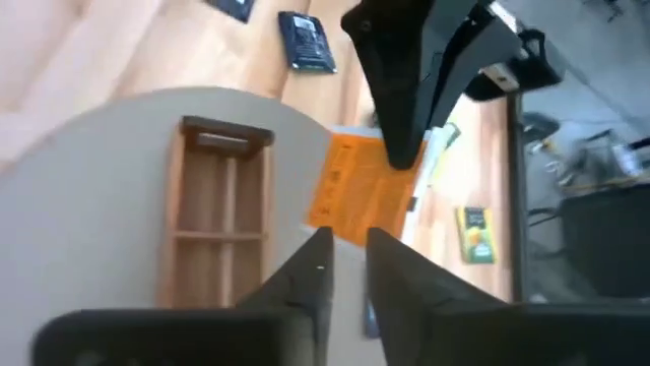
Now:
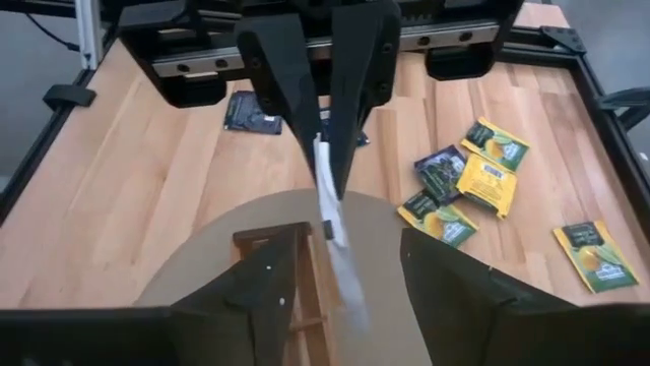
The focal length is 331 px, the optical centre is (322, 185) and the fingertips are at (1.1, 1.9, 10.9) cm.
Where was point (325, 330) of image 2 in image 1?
[263, 249]
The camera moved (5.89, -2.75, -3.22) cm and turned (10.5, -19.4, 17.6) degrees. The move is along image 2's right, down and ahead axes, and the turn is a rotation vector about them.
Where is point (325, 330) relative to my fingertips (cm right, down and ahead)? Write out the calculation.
Match in image 1: (263, 249)
Lens distortion: small
With the camera's turn undone = (263, 249) rotated by (-10.5, 19.4, -17.6) degrees = (408, 314)
Shift in x = 408 - 325 = 83 px
Pixels from centre = 408 - 322 = 86 px
Depth = (focal length × move right - pixels from centre × move ahead) / shift = (331 × 5.89 - 86 × (-3.22)) / 83 = (1949.59 - (-276.92)) / 83 = 2226.51 / 83 = 26.8 cm
Right of the camera = (x - centre x) × depth / focal length = (325 - 322) × 26.8 / 331 = 0.2 cm
Down from the camera = (y - centre y) × depth / focal length = (330 - 185) × 26.8 / 331 = 11.7 cm
From the fingertips = (right, down, depth) - fingertips = (0.2, 11.7, 26.8) - (1.1, 1.9, 10.9) = (-0.9, 9.8, 15.9) cm
Between the fingers? no
